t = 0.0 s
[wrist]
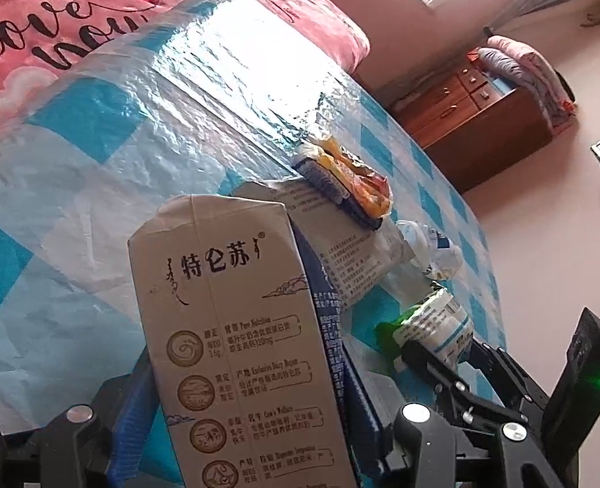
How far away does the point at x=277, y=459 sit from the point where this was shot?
8.5 centimetres
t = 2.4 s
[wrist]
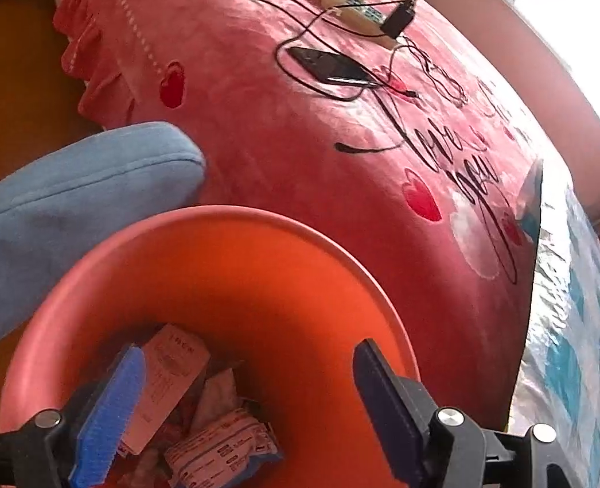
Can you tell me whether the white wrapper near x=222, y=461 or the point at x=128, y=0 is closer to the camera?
the white wrapper near x=222, y=461
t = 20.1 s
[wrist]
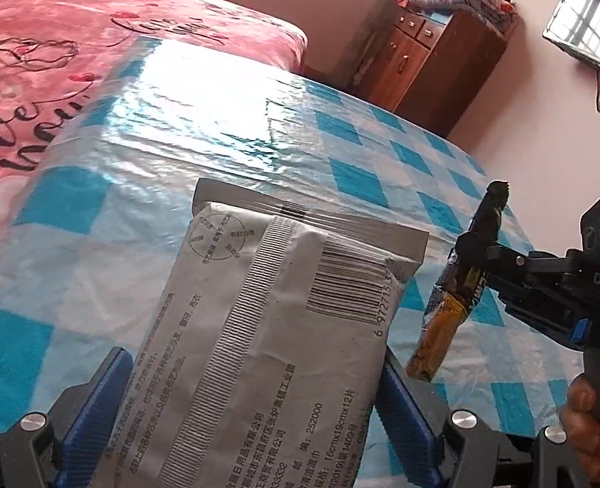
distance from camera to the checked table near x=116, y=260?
16.2 centimetres
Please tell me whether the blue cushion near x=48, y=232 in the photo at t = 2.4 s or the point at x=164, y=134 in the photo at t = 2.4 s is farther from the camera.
the point at x=164, y=134 in the photo at t = 2.4 s
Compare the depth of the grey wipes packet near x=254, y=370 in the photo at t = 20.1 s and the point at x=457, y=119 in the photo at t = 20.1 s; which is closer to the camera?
the grey wipes packet near x=254, y=370 in the photo at t = 20.1 s
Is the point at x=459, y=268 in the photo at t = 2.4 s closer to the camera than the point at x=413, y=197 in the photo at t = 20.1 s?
yes
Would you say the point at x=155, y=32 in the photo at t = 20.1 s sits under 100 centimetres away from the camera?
yes
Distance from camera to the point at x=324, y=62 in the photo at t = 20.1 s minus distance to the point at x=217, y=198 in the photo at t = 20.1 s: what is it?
226.8 centimetres
